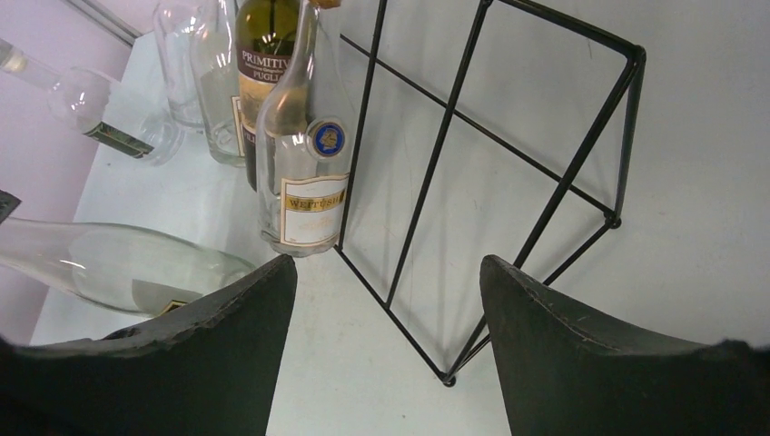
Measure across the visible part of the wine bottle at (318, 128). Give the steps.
Physical size: about 8.2 cm
Opposite edges: (257, 128), (353, 128)
Size in the image = 353 - 257 = 96 px
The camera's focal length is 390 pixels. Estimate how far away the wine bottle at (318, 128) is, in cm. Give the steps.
Distance = focal length * physical size / size in the image = 390 * 8.2 / 96 = 33.3 cm
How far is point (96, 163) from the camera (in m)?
0.738
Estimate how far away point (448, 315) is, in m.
0.360
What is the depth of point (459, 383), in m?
0.336
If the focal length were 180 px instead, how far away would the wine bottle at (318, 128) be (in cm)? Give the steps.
Distance = focal length * physical size / size in the image = 180 * 8.2 / 96 = 15.4 cm
